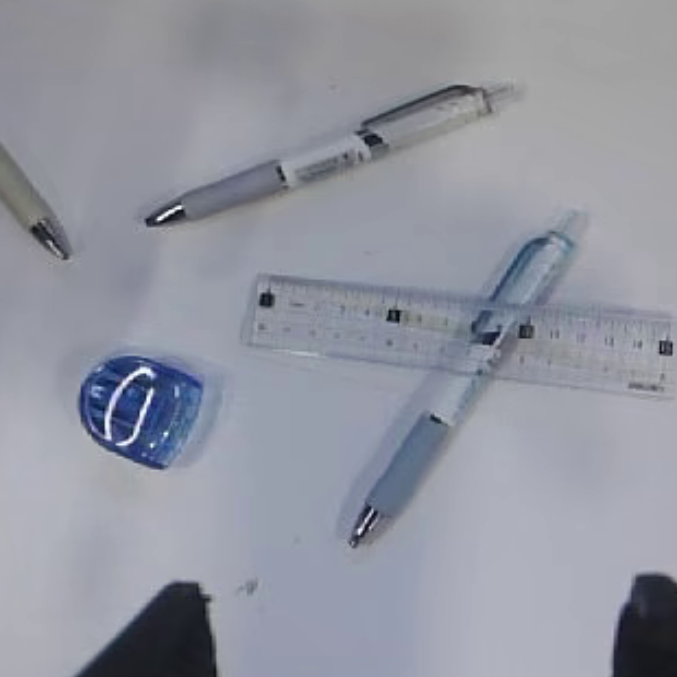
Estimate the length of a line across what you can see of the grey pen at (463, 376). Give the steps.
Real size ≈ 14.9 cm
Opposite edges: (352, 544), (572, 213)
Size in pixels = √((572 - 352)² + (544 - 213)²) = 397 px
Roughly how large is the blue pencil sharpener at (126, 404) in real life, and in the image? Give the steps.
Real size ≈ 4.2 cm
Opposite edges: (82, 392), (198, 425)
Size in pixels = √((198 - 82)² + (425 - 392)²) = 121 px
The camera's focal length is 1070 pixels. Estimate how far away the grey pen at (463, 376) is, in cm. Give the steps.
Distance = focal length × real size / size in pixels = 1070 × 14.9 / 397 = 40.2 cm
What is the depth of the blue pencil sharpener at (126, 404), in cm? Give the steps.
Distance = focal length × real size / size in pixels = 1070 × 4.2 / 121 = 37.1 cm
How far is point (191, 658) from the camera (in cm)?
10.5
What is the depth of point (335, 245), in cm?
40.8
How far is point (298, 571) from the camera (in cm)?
39.1
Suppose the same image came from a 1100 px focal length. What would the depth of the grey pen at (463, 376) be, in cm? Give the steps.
Distance = focal length × real size / size in pixels = 1100 × 14.9 / 397 = 41.3 cm
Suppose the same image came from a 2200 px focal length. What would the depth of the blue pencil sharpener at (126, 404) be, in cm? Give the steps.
Distance = focal length × real size / size in pixels = 2200 × 4.2 / 121 = 76.4 cm
